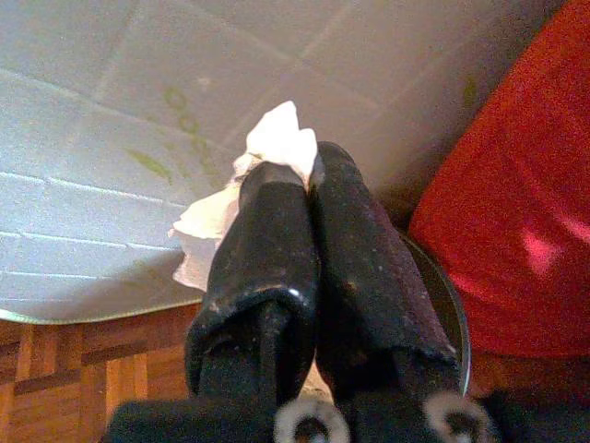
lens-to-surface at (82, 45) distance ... 211 millimeters
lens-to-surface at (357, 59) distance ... 265 millimeters
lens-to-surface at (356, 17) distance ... 234 millimeters
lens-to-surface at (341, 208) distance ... 66 millimeters
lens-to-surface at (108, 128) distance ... 271 millimeters
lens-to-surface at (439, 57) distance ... 282 millimeters
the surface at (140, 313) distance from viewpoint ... 690 millimeters
